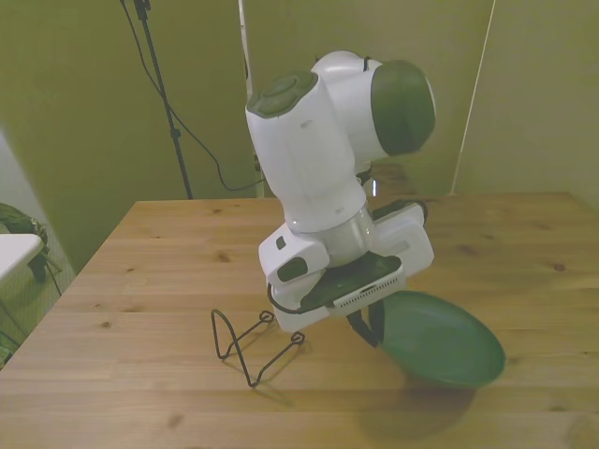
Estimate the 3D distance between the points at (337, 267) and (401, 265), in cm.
8.2
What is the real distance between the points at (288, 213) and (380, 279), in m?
0.141
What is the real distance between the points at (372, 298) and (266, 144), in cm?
23.4
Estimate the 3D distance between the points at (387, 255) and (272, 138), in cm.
19.2
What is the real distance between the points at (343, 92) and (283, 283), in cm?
20.7
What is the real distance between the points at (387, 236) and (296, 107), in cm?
17.6
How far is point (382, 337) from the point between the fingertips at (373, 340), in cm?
1.9
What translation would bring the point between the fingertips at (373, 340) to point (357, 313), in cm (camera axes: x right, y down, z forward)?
-2.8, -4.5, -4.2
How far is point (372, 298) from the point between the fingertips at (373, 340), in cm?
8.1
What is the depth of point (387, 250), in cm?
40.5
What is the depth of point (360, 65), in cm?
52.3
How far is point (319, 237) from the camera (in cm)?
34.9
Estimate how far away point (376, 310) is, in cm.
44.7
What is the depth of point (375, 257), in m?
0.406
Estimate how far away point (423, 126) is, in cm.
36.3
